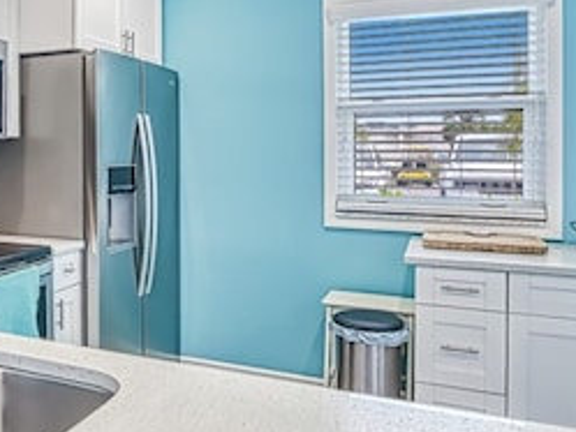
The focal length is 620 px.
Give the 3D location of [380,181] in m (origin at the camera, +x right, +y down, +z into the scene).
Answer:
(0.44, -0.19, 3.59)

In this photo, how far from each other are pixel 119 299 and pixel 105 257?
25 cm

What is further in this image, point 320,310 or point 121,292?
point 320,310

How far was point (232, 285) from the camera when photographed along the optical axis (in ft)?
12.3

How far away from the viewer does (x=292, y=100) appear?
11.9ft

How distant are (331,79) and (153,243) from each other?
132 cm

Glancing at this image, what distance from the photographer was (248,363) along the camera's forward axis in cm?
374

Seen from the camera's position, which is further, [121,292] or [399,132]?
[399,132]

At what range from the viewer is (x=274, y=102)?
3.63 metres

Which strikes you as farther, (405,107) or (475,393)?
(405,107)

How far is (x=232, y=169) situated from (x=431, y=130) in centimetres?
105

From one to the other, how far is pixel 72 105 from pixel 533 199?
2.25m

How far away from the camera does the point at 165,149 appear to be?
3.42 m

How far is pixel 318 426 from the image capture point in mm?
987

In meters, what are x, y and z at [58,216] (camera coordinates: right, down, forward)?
(-1.05, 0.00, 2.72)

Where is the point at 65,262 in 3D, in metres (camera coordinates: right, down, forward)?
(-0.96, 0.20, 2.58)

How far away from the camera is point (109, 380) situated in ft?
3.60

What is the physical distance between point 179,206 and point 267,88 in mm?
849

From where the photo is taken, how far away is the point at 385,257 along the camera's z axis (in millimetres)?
3558

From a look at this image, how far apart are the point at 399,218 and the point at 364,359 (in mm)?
861

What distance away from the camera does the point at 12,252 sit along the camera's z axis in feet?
7.60
